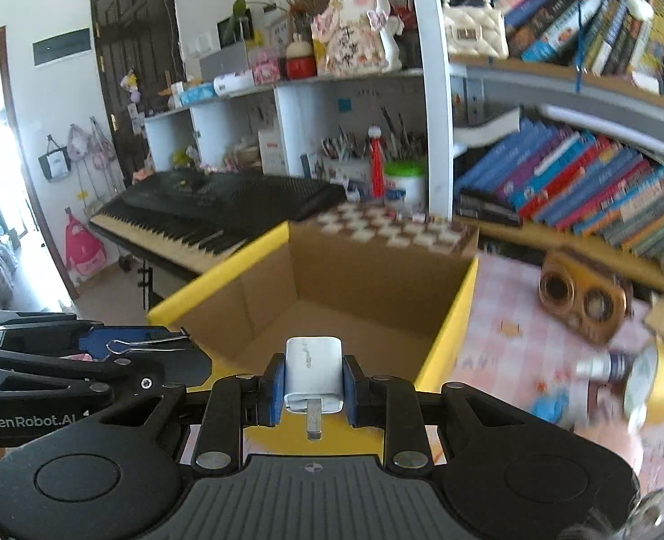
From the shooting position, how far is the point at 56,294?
2.000 meters

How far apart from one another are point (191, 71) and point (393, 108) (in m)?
0.963

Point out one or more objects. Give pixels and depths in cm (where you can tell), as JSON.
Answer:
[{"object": "black keyboard", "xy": [216, 209], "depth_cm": 74.3}, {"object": "small bottle", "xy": [607, 366]}, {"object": "yellow tape roll", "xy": [656, 384]}, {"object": "white charger plug", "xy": [314, 375], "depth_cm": 12.4}, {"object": "wooden holder", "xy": [582, 299], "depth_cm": 33.5}]

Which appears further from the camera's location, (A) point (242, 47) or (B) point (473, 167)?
(A) point (242, 47)

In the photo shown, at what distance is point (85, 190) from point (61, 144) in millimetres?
412

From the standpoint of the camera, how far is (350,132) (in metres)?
0.876

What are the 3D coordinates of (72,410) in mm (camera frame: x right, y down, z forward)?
(-81, 44, 76)

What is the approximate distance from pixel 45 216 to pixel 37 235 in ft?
0.929

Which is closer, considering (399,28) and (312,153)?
(399,28)

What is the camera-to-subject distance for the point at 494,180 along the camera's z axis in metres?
0.566

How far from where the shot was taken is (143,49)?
1.326 m

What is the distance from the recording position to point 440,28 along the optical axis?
0.407 m

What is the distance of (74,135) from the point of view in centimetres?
170.0

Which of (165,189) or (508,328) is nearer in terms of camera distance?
(508,328)

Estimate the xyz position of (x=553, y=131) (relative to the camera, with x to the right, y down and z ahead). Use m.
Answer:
(0.390, -0.243, 0.456)

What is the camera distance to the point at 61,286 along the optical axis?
200.4 cm

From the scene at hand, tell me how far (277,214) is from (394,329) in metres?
0.360

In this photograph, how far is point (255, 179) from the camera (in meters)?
0.827
